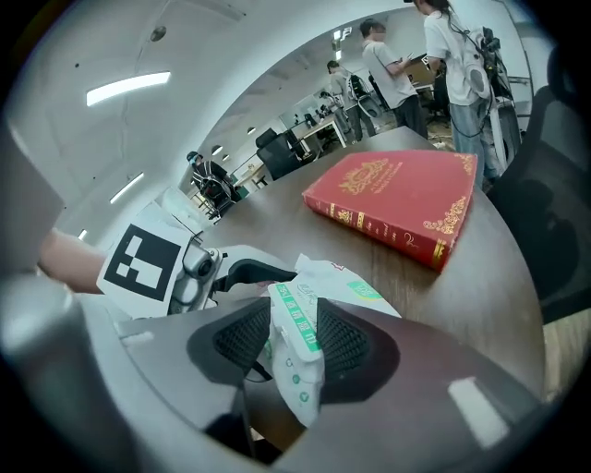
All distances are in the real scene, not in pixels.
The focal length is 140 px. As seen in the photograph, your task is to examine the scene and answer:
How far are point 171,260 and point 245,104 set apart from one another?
522.8 cm

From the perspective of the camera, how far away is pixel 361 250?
18.8 centimetres

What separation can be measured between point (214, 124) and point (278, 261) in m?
3.88

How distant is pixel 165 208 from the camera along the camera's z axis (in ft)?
12.50

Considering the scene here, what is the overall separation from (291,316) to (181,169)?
5.60 m

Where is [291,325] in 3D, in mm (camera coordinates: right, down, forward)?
(-4, 89, 116)

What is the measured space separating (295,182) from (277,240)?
33.1 centimetres

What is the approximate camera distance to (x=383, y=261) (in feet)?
0.52

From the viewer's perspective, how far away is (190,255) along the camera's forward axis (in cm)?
11.3

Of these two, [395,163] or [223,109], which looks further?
[223,109]

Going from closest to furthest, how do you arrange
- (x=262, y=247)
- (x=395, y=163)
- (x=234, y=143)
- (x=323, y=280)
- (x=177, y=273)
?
(x=177, y=273) < (x=323, y=280) < (x=395, y=163) < (x=262, y=247) < (x=234, y=143)

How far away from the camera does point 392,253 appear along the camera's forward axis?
0.16 meters

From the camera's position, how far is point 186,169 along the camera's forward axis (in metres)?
3.71

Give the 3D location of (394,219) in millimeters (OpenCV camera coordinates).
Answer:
(110, -13, 135)

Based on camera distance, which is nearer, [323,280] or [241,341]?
[241,341]

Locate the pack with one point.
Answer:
(298, 346)

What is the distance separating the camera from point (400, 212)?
136 millimetres

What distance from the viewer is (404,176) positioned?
0.538 feet
